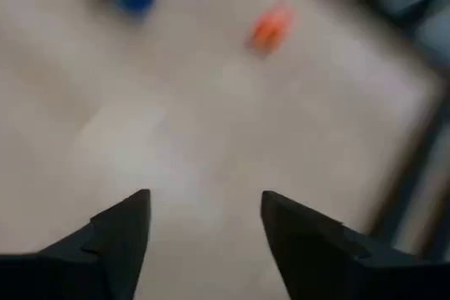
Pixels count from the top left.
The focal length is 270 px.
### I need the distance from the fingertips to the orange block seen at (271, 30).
Straight-line range from the fingertips to the orange block seen at (271, 30): 26.8 centimeters.

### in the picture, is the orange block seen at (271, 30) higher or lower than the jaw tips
In the picture, the orange block seen at (271, 30) appears higher than the jaw tips.

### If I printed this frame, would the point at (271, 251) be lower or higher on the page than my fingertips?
The point at (271, 251) is lower in the frame.

